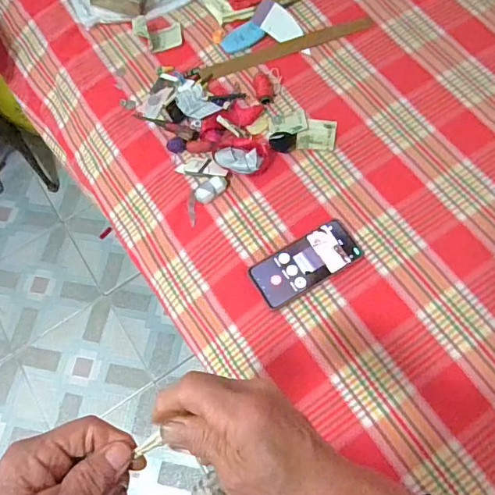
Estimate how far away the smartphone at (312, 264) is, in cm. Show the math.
Edges: (259, 291), (350, 234)
Physical size across the line of sight ≈ 16.0 cm
Size in the image = √((350 - 259)² + (291 - 234)²) = 107 px
Focal length ≈ 460 px
Distance = focal length · physical size / size in the image = 460 · 16.0 / 107 = 68.8 cm
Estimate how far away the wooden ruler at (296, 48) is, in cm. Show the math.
Edges: (200, 76), (371, 19)
Physical size across the line of sight ≈ 33.1 cm
Size in the image = √((371 - 200)² + (76 - 19)²) = 180 px
Distance = focal length · physical size / size in the image = 460 · 33.1 / 180 = 84.6 cm
